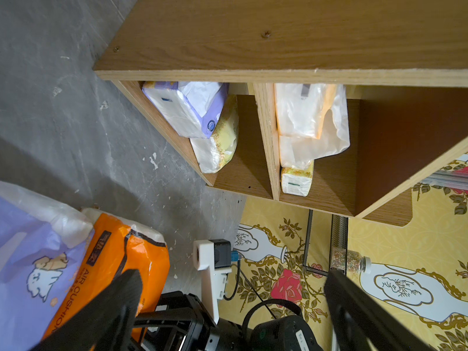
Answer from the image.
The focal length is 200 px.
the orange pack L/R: left
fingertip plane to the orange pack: 6.7 centimeters
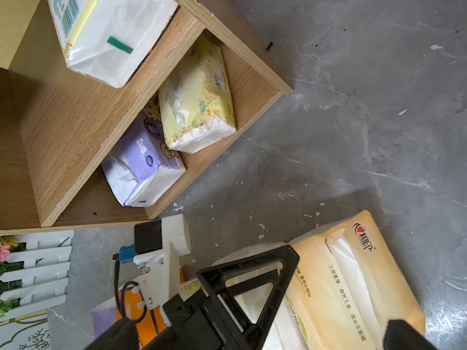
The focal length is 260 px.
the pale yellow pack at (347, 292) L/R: right
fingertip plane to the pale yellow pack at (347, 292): 12.2 centimeters
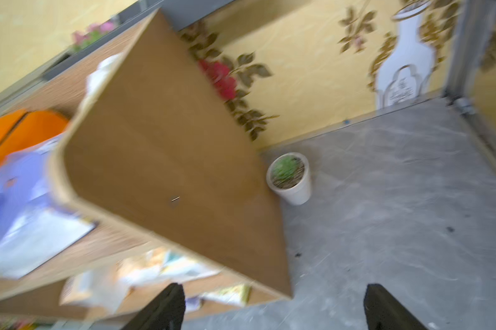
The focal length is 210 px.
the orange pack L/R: left
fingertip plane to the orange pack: 20.0 centimeters
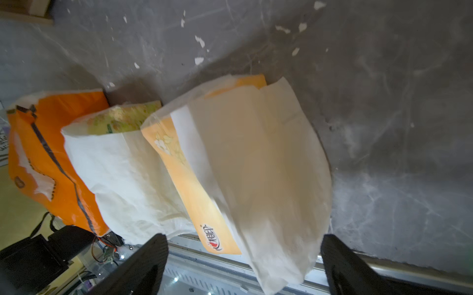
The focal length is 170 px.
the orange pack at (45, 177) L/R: left
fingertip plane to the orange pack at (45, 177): 8.9 centimeters
